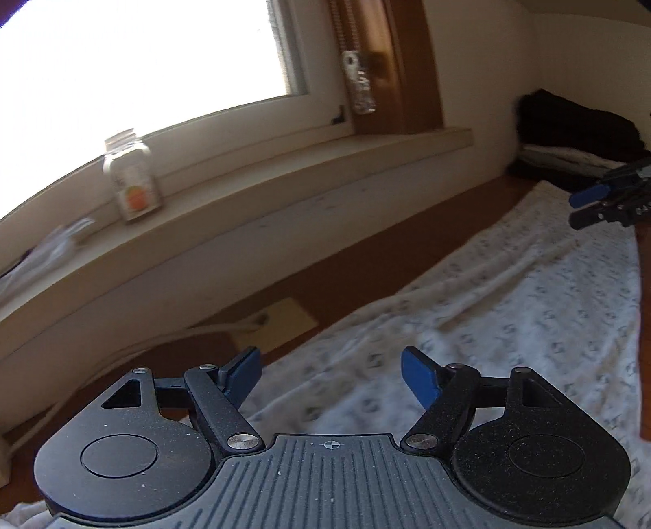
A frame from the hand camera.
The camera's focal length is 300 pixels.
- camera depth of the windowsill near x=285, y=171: 25.2 cm
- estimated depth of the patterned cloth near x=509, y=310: 20.6 cm
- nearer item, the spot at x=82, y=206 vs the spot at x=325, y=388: The spot at x=325, y=388
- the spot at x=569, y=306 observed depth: 19.0 cm
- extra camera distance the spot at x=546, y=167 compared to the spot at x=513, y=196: 6.7 cm
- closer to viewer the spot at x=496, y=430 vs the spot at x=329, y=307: The spot at x=496, y=430
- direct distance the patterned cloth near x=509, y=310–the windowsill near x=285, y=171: 21.6 cm
